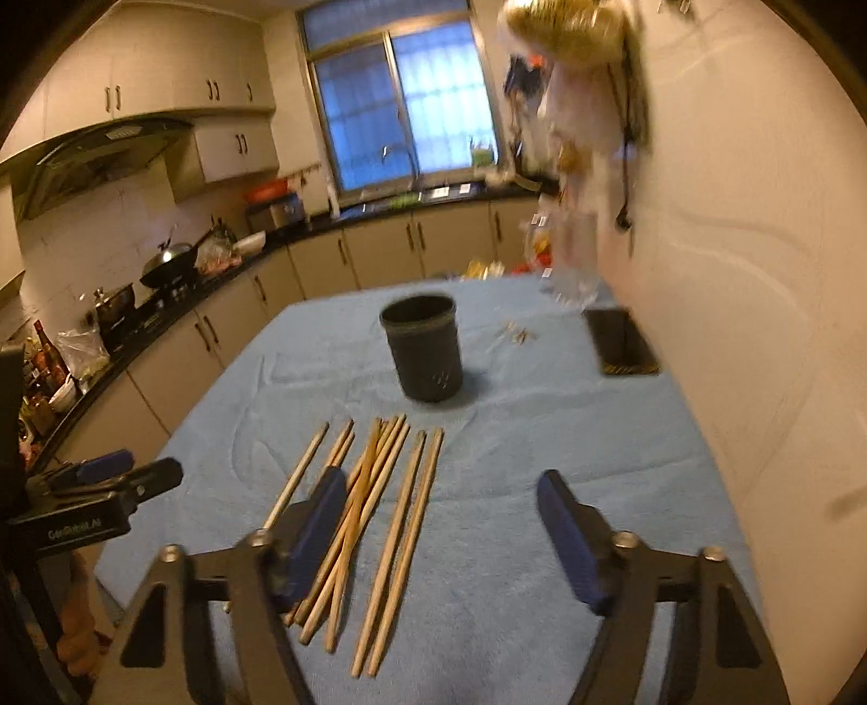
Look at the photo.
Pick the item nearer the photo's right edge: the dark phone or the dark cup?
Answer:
the dark phone
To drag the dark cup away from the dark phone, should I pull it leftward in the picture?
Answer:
yes
